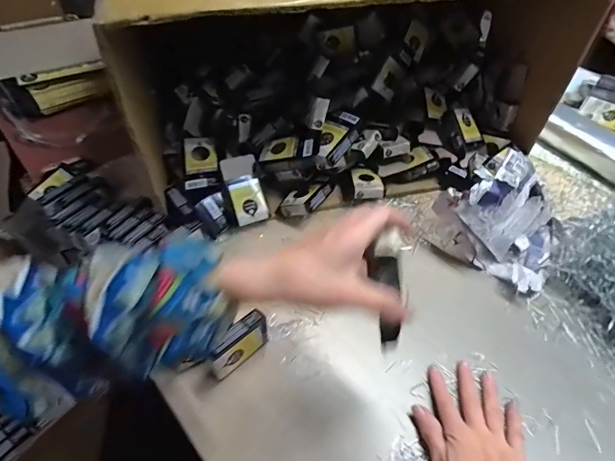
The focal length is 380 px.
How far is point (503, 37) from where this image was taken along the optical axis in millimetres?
656

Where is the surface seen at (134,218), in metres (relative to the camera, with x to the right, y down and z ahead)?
(-0.242, -0.018, 0.541)

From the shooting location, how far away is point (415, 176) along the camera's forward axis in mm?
646

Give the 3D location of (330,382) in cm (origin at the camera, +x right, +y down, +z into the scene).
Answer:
(2.7, 17.3, 43.7)

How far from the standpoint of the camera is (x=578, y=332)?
1.556ft

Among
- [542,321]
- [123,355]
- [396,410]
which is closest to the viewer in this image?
[123,355]

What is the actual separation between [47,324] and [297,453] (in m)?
0.273

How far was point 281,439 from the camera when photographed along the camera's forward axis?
0.402 metres

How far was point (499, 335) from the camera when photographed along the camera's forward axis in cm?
48.9

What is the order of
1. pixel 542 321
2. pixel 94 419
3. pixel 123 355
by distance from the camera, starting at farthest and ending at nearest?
1. pixel 94 419
2. pixel 542 321
3. pixel 123 355

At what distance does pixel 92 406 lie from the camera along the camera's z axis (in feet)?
1.733

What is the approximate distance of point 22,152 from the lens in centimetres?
80.0

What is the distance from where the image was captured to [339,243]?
0.284 m

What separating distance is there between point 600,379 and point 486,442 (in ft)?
0.631

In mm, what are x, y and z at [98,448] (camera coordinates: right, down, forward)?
(-300, 313, 557)

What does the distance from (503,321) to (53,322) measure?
1.603 ft

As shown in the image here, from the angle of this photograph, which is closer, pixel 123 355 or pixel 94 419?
pixel 123 355

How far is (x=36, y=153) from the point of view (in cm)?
80.6

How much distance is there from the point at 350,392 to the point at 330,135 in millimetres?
353

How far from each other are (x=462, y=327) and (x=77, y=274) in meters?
0.447

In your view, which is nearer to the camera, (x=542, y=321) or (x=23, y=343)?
(x=23, y=343)

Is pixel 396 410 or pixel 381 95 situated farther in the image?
pixel 381 95

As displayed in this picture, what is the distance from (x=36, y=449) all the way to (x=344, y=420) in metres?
0.403
